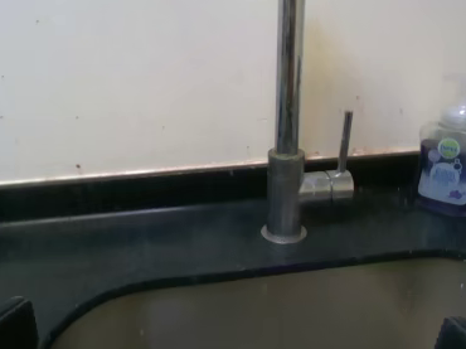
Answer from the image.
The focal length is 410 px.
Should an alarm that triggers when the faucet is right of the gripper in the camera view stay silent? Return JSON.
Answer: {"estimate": "no"}
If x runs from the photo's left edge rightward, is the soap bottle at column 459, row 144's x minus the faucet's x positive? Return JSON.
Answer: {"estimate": "yes"}
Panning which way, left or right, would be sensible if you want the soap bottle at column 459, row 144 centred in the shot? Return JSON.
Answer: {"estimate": "right"}
